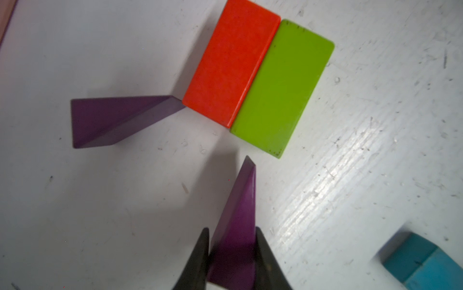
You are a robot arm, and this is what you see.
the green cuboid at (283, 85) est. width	29 mm
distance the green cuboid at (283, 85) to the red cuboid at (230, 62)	29 mm
